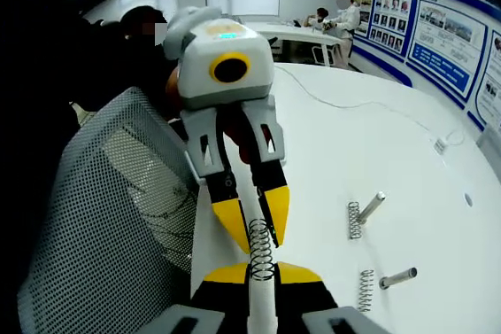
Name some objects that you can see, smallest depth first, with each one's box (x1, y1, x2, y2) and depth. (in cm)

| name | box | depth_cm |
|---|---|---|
| metal rod | [379, 268, 418, 290] | 16.4 |
| metal rod | [358, 191, 386, 224] | 18.4 |
| white table | [246, 22, 341, 66] | 157.8 |

